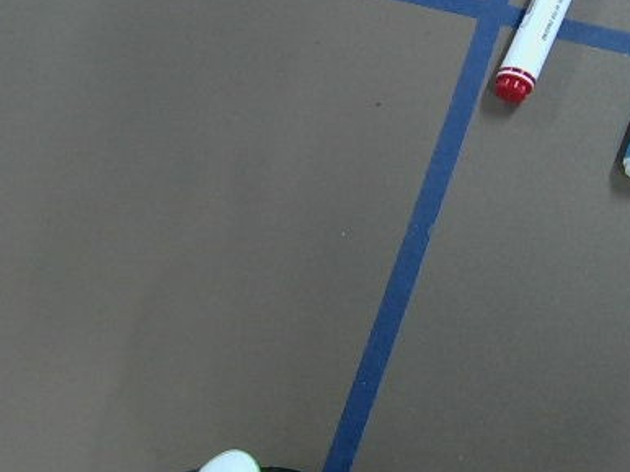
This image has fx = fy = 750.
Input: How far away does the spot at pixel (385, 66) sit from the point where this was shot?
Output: 13.2 inches.
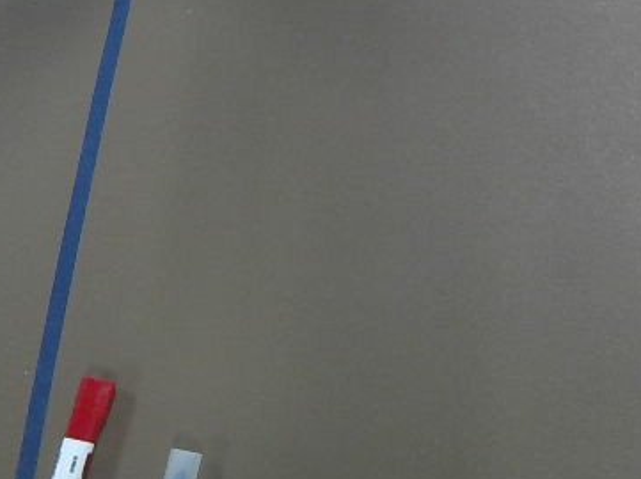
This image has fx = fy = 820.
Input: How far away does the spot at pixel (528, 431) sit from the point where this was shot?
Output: 14.7 inches.
